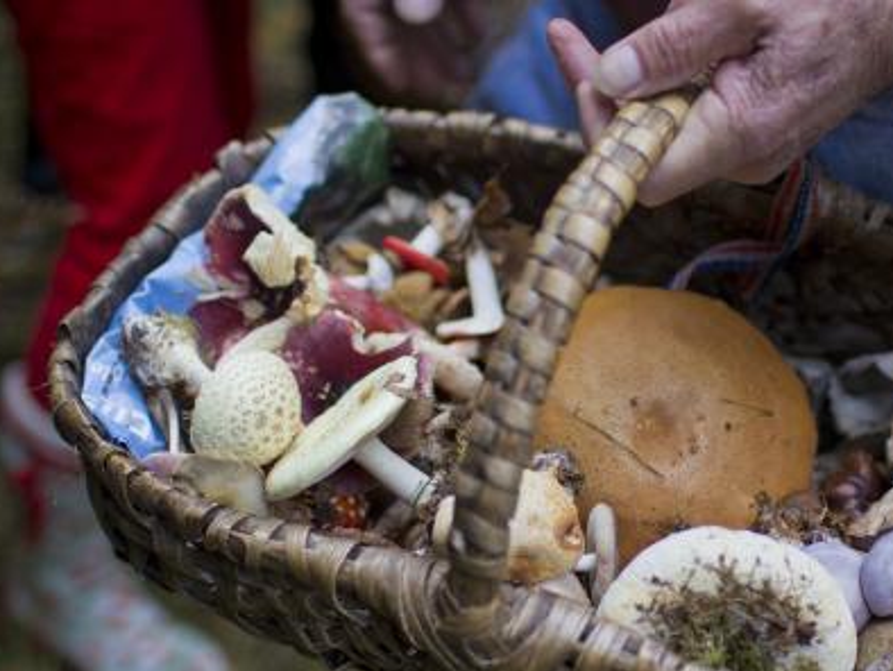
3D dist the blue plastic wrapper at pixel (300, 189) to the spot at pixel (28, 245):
762 millimetres
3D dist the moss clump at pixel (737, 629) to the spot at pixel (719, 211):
255 millimetres
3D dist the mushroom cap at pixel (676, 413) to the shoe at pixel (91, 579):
595 millimetres
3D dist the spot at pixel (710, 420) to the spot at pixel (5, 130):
1073 millimetres
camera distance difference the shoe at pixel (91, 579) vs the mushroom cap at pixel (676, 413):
455 millimetres
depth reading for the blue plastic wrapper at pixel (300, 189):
998 millimetres
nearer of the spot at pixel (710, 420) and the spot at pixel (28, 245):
The spot at pixel (710, 420)
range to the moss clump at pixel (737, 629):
826 millimetres
